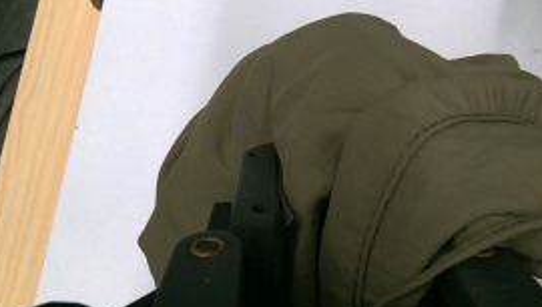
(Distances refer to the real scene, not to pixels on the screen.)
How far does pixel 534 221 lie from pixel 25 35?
1443 millimetres

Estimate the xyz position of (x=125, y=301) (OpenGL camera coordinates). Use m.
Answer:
(-0.126, -0.129, -0.375)

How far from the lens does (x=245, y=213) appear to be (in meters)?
0.084

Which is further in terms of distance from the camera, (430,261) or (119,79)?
(119,79)

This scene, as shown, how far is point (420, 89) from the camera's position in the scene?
0.083m

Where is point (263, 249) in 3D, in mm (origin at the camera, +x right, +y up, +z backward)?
(-1, -18, -82)

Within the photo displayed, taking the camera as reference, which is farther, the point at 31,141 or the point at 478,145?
the point at 31,141

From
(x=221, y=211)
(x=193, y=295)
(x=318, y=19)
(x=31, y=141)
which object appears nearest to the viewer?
(x=193, y=295)

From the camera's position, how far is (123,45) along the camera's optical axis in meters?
0.411

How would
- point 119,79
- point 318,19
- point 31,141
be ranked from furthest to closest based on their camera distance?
point 31,141 → point 119,79 → point 318,19

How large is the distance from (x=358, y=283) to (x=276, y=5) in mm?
335

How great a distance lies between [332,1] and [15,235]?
0.379m

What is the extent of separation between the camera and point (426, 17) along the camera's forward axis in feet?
1.129

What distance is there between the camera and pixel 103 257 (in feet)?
1.268

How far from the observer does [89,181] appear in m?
0.400

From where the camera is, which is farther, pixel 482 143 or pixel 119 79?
pixel 119 79

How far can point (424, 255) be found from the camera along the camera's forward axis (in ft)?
0.238

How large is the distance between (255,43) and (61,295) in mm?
286

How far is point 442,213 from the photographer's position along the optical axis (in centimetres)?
7.3

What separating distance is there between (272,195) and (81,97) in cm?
40.0

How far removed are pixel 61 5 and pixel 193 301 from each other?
19.01 inches

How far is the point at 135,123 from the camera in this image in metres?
0.396

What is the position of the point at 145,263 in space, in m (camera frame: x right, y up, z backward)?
(-0.108, -0.095, -0.375)
